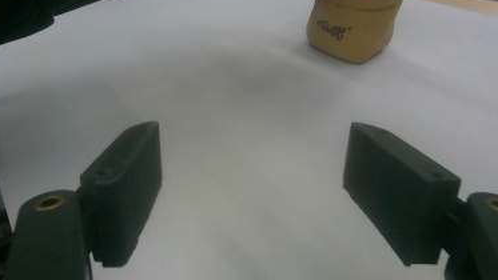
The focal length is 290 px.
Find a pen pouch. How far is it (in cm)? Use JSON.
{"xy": [355, 10], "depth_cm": 25.8}
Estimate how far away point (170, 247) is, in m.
0.18
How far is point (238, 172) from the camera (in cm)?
21.6
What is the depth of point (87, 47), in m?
0.38
